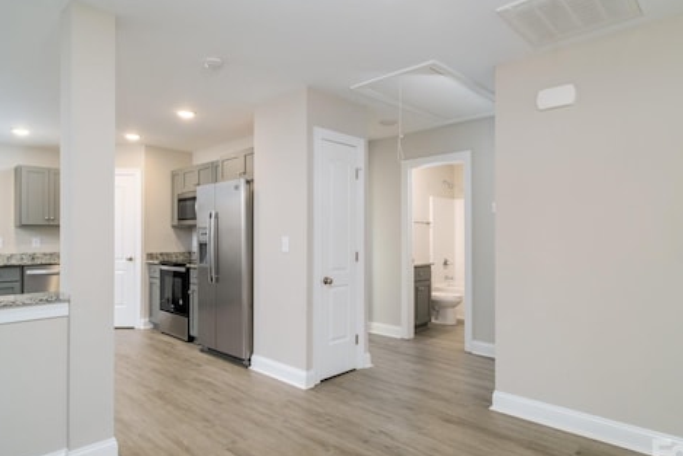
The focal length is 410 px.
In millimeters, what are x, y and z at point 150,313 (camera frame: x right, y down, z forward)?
(-2754, 1229, 5920)

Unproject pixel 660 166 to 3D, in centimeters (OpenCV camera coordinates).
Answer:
(195, -38, 252)

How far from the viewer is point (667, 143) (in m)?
2.50

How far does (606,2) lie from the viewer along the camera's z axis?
2.29m

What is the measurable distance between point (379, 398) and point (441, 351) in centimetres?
156

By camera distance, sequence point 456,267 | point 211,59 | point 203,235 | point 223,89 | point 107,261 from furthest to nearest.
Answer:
point 456,267 > point 203,235 > point 223,89 > point 211,59 > point 107,261

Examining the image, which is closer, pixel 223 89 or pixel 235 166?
pixel 223 89

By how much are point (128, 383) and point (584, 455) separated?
11.6 feet

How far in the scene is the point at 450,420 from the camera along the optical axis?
9.87 ft

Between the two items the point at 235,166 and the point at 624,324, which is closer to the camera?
the point at 624,324

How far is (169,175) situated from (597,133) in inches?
218

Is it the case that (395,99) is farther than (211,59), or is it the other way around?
(395,99)

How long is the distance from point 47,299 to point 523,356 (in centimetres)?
310

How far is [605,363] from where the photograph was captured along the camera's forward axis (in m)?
2.71

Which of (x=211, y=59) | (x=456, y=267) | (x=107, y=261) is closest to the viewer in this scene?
(x=107, y=261)

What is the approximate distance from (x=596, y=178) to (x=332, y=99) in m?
2.29

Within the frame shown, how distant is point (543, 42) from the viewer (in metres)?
2.78

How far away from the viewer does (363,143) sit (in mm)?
4224

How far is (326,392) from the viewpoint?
3.51 m

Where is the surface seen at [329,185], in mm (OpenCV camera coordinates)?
(-113, -404, 3852)

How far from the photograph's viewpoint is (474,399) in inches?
132

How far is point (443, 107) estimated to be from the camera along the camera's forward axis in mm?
4259

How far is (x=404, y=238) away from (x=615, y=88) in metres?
2.98
